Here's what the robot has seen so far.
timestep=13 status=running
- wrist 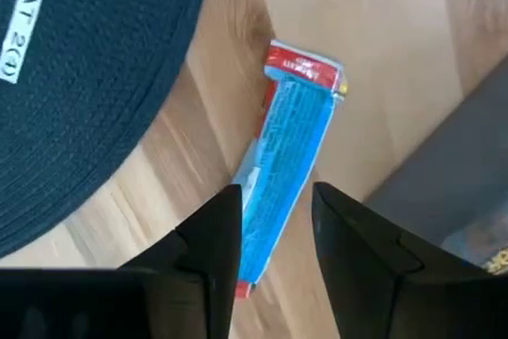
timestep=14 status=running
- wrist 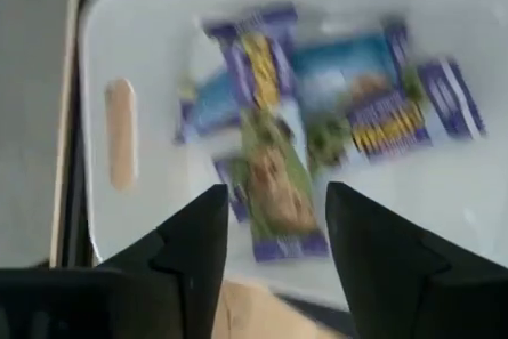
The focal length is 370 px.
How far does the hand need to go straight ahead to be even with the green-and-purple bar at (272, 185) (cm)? 7.5 centimetres.
